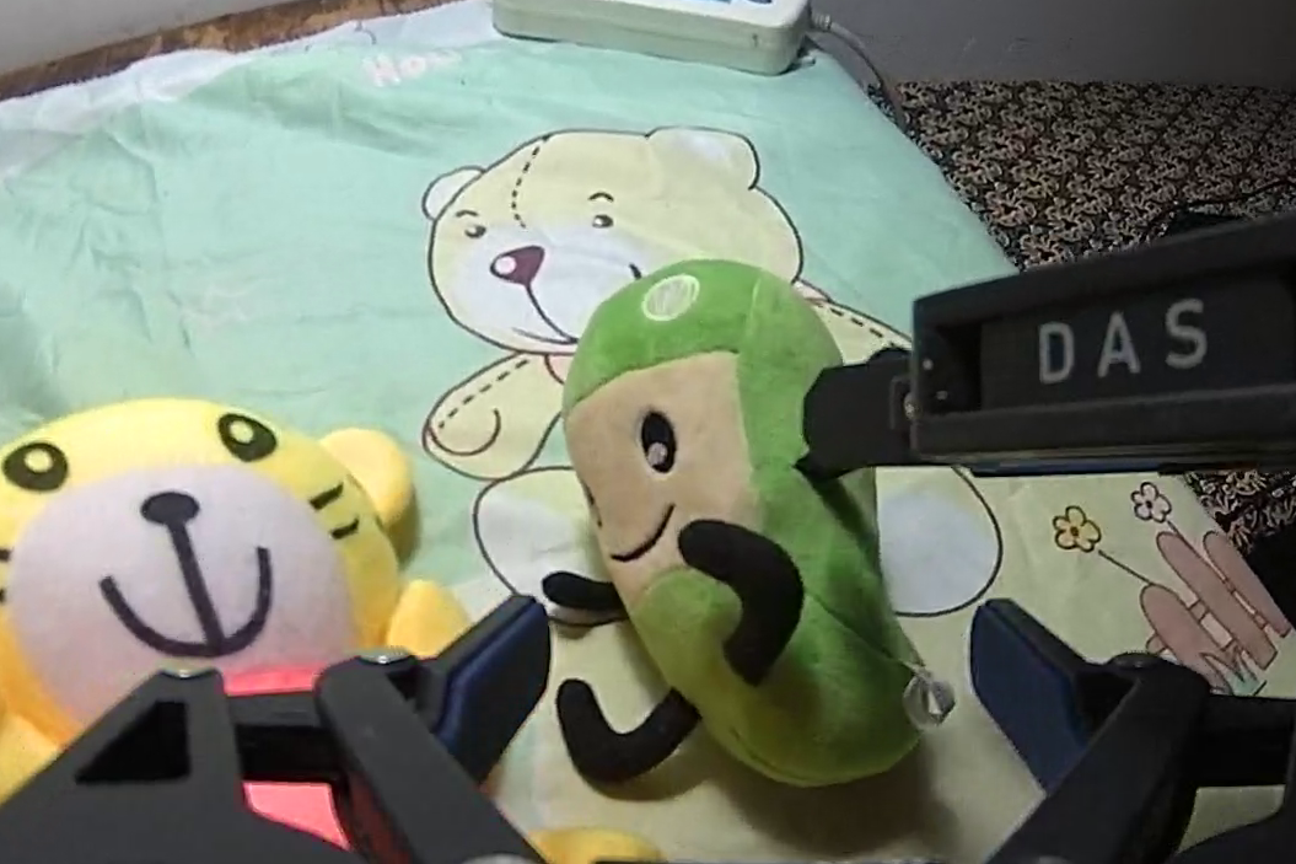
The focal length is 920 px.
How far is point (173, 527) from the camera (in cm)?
15.2
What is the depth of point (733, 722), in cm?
19.5
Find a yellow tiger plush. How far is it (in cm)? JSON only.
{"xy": [167, 543], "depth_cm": 14.8}
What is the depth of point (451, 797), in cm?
7.1
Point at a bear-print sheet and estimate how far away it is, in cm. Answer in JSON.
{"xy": [130, 261], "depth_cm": 29.2}
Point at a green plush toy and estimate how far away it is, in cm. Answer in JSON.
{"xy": [732, 505], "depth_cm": 19.3}
